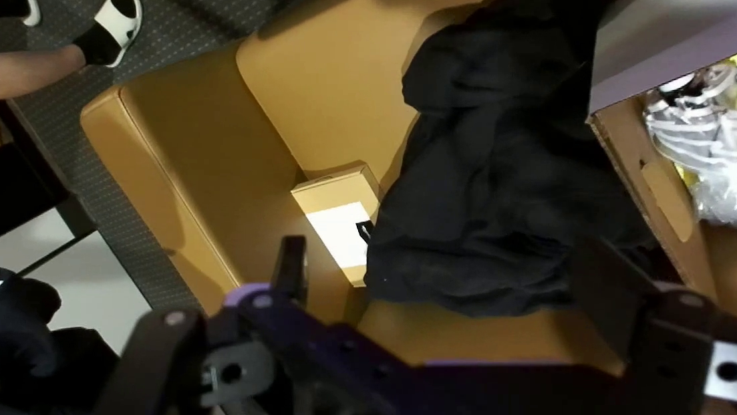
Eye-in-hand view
Q1. Tell me the distance between the camera and the surface at (582, 209). Reply in plain English.
A1. It's roughly 558 millimeters from the lens.

Q2. Quick one: depth of the surface at (186, 85)? Reply in plain English.
A2. 715 millimeters from the camera.

Q3. Camera distance of the surface at (313, 162)? Reply in plain English.
A3. I'd say 853 millimeters.

Q4. Find the real distance, not the image one, between the surface at (425, 70) and the surface at (186, 85). Reply in plain English.
A4. The distance is about 353 millimeters.

Q5. I'd like to know the distance between the surface at (428, 355) and the surface at (170, 33). Reply in plain English.
A5. Estimated: 1120 millimeters.

Q6. Please report the distance between the lens and the surface at (170, 33). Reply in plain English.
A6. 1333 millimeters, roughly.

Q7. Give me the depth of the surface at (428, 355). Reply in plain English.
A7. It's about 734 millimeters away.

Q8. The surface at (425, 70) is how far from the camera? Reply in plain English.
A8. Depth: 628 millimeters.

